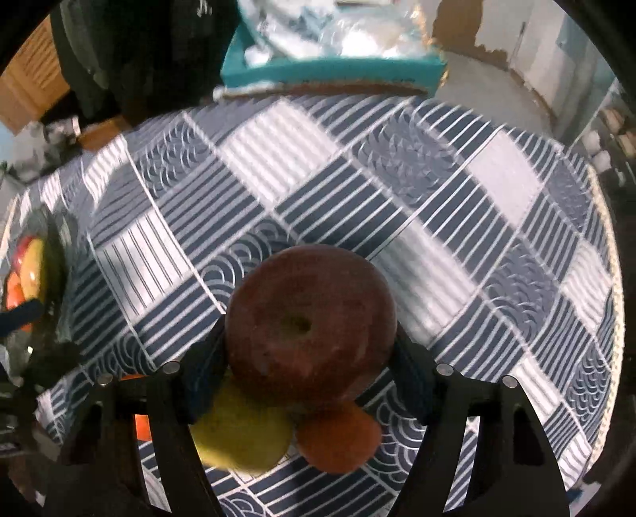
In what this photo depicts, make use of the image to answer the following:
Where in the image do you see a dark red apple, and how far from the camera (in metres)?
(310, 322), 0.088 metres

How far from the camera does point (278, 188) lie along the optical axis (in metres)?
0.182

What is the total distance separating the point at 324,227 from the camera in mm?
173

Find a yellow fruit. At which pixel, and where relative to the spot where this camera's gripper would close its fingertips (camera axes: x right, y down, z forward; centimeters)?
[243,434], offset (-3.2, 4.7, -3.8)

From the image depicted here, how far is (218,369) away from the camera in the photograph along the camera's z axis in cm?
8.9

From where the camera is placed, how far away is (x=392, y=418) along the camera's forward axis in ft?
0.421

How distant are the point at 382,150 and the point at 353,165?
0.092 feet

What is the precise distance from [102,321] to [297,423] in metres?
0.177

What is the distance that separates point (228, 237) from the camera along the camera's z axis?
0.575 feet

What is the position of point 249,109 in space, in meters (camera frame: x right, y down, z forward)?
(-0.053, -0.132, 0.187)

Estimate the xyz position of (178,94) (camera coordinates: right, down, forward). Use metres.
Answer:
(-0.355, -0.449, 0.494)

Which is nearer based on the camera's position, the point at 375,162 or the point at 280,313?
the point at 280,313

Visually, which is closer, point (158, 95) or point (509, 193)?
point (509, 193)

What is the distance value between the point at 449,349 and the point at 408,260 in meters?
0.070

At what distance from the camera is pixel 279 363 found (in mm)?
84

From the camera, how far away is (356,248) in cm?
16.7

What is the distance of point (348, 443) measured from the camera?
9.5 cm

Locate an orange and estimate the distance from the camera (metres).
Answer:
(338, 442), 0.095 metres

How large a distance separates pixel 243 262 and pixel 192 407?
11.7 cm

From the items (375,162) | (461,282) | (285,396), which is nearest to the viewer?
(285,396)
